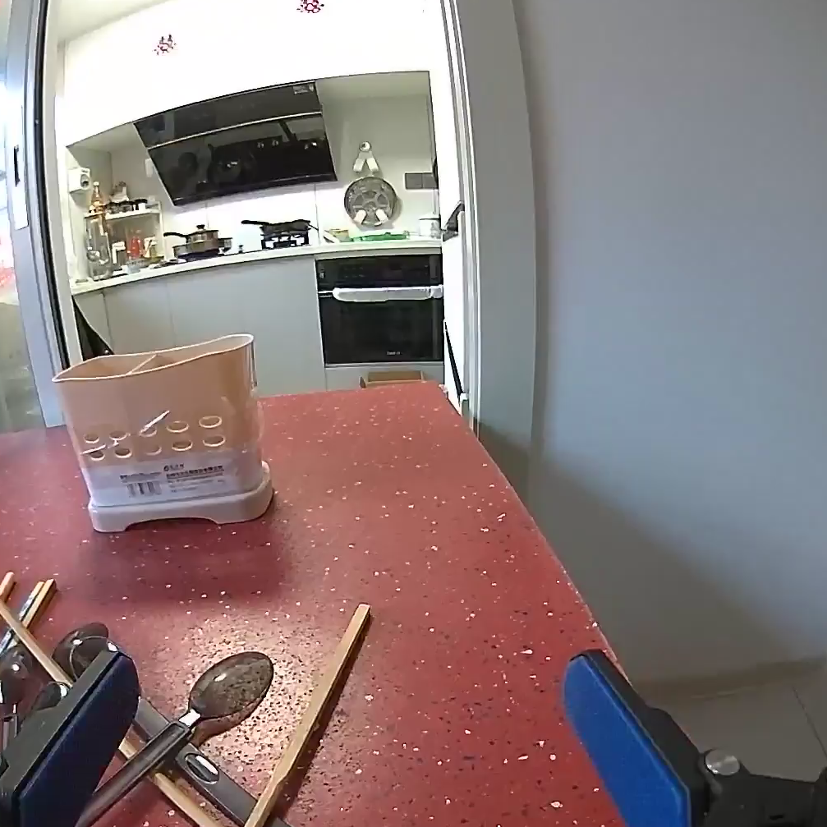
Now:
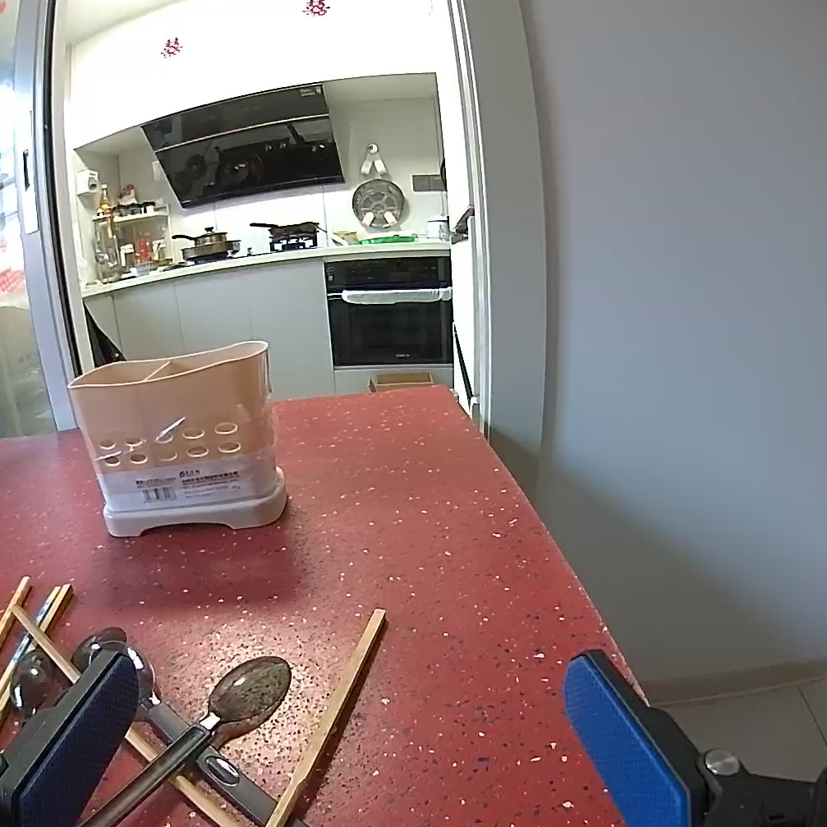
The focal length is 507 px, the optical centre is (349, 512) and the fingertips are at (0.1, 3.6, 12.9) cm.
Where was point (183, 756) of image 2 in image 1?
[162, 753]
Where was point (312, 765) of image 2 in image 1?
[293, 763]
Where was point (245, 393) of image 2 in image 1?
[229, 387]
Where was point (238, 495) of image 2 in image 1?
[223, 489]
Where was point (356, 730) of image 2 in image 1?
[339, 726]
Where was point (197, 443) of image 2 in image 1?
[181, 436]
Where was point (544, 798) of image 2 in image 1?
[532, 798]
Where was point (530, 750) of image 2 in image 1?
[517, 748]
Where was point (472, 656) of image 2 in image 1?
[459, 652]
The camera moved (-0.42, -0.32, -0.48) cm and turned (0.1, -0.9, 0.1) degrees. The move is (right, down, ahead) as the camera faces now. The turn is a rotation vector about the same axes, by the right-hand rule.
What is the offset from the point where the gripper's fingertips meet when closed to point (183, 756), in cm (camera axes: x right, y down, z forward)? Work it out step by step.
In image 1: (162, 753)
Lens distortion: too large to triangulate
Estimated depth ≈ 19.6 cm
Right of the camera ≈ -7.3 cm
Down from the camera ≈ 10.7 cm
Offset = (right, down, depth) - fingertips = (-7.3, 10.7, 19.6) - (0.1, 3.6, 12.9) = (-7.4, 7.1, 6.7) cm
Is that point where the fingertips would close? no
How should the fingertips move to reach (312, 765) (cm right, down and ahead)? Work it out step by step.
In image 1: (293, 763)
Lens distortion: too large to triangulate
Estimated depth ≈ 19.3 cm
Right of the camera ≈ -1.5 cm
Down from the camera ≈ 10.6 cm
Offset = (right, down, depth) - fingertips = (-1.5, 10.6, 19.3) - (0.1, 3.6, 12.9) = (-1.6, 7.0, 6.4) cm
Is that point where the fingertips would close? no
